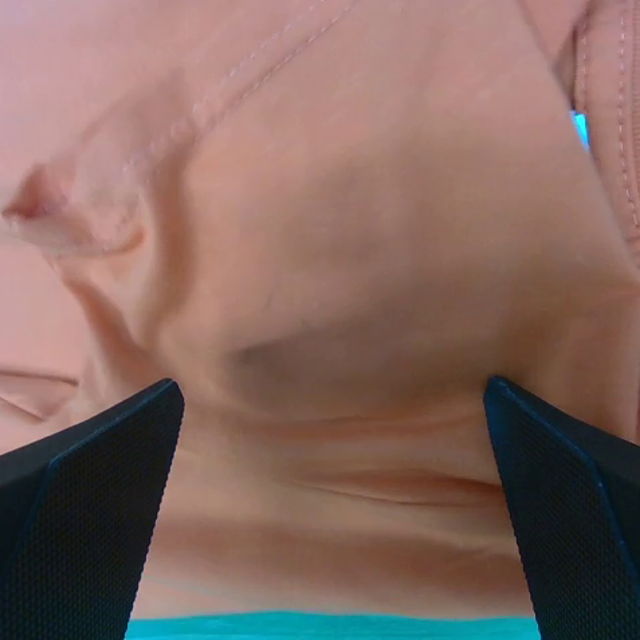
Camera view: the cloth at (289, 216) left or right of the gripper? Reply in plain English. Answer: From the hand's current position, the cloth at (289, 216) is to the left.
How far in front of the end effector tip, along its axis, is the cloth at (289, 216)? Reply in plain English. Answer: Counting only the direction the gripper points, the cloth at (289, 216) is ahead of the jaw tips by 3.7 cm.
